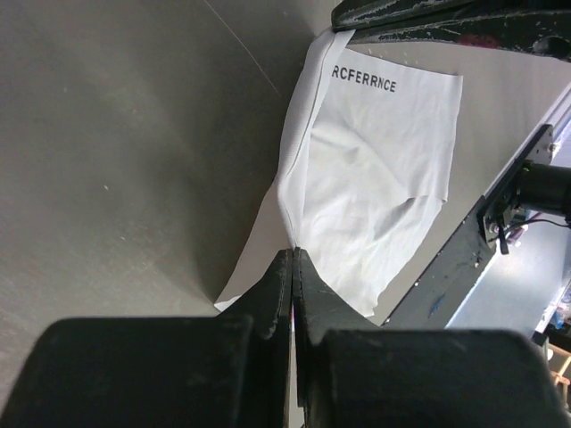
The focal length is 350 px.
<question>I'd like the distance from the camera to the spot at pixel (171, 314). Answer in cm. Return JSON.</question>
<answer>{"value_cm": 21}</answer>
<question>How far is the spot at pixel (273, 246) from where the picture was taken in cm? Return JSON.</question>
<answer>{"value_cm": 24}</answer>
<question>I'd like to know which is nearer the camera: the spot at pixel (161, 144) or the spot at pixel (414, 129). Return JSON.</question>
<answer>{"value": "spot at pixel (161, 144)"}</answer>
<question>Could you estimate how far the spot at pixel (92, 293) is from the camera in cm? Return JSON.</question>
<answer>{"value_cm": 18}</answer>
<question>Estimate, in the real 3D scene, the distance from the spot at pixel (273, 246) to the spot at pixel (161, 144). Answer in cm. Return JSON.</question>
<answer>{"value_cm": 10}</answer>
